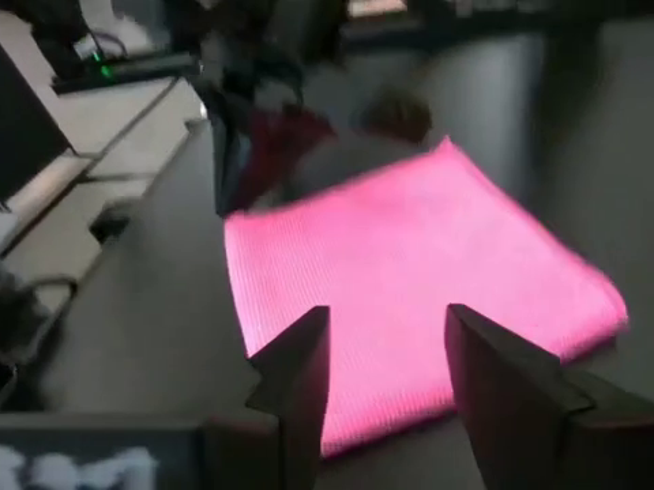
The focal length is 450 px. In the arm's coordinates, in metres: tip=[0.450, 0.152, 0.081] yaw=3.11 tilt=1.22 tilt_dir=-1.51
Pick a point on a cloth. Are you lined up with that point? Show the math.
Cloth: pixel (413, 240)
Spot straight below the gripper: (423, 464)
Error right in the image ≈ 0.009 m (as if seen from straight overhead; perspective puts the point's pixel left of the landing spot)
Error up in the image ≈ 0.115 m
Image right, in the arm's axes = (cos(yaw), sin(yaw)) = (cos(3.11), sin(3.11)) = (-1.000, 0.032)
Image up, in the arm's axes = (-sin(yaw), cos(yaw)) = (-0.032, -1.000)
Move = error right × image right + error up × image up = 0.009 × (-1.000, 0.032) + 0.115 × (-0.032, -1.000) = (-0.013, -0.115) m
Target = tip + move = (0.450, 0.152) + (-0.013, -0.115) = (0.437, 0.037) m
Distance to move = √((-0.013)² + (-0.115)²) = 0.116 m
Lined up (within 0.02 m)? 0.116 ≥ 0.02, so no
